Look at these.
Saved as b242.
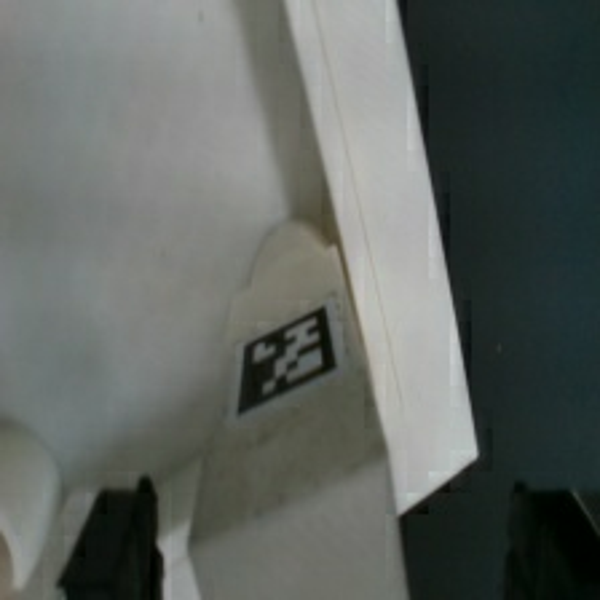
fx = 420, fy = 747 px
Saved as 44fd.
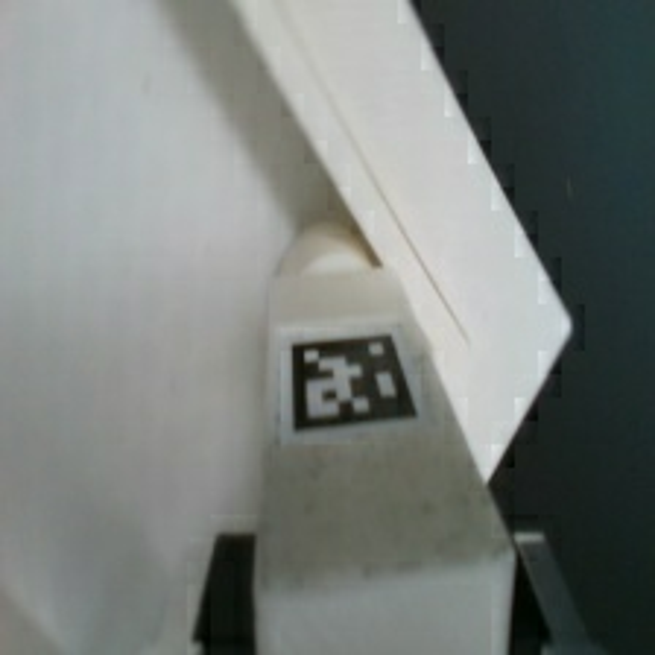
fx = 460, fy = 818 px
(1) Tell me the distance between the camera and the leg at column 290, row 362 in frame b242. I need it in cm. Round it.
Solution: 9 centimetres from the camera.
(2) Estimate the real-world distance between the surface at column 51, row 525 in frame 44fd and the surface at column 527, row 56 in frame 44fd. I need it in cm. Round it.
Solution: approx 17 centimetres
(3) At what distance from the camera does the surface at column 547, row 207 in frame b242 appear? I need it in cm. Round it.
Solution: It's roughly 15 centimetres from the lens.
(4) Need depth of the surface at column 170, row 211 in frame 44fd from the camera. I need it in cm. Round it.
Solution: I'd say 13 centimetres.
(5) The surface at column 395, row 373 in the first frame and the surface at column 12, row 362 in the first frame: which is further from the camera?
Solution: The surface at column 12, row 362 in the first frame is deeper.
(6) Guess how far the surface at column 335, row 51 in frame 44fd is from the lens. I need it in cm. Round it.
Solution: It's about 10 centimetres away.
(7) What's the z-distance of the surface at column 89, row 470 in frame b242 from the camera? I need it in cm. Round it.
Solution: Its depth is about 16 centimetres.
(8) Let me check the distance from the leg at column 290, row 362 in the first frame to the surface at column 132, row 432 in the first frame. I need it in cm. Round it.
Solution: roughly 10 centimetres
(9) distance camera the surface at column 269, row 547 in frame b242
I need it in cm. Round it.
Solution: It's 6 centimetres away.
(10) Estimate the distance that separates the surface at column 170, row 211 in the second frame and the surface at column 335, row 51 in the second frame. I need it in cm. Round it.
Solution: Straight line: 6 centimetres.
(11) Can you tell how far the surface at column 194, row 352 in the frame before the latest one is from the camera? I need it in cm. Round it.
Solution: Its depth is about 16 centimetres.
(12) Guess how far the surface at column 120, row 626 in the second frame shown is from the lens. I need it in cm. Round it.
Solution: The camera is 15 centimetres from the surface at column 120, row 626 in the second frame shown.
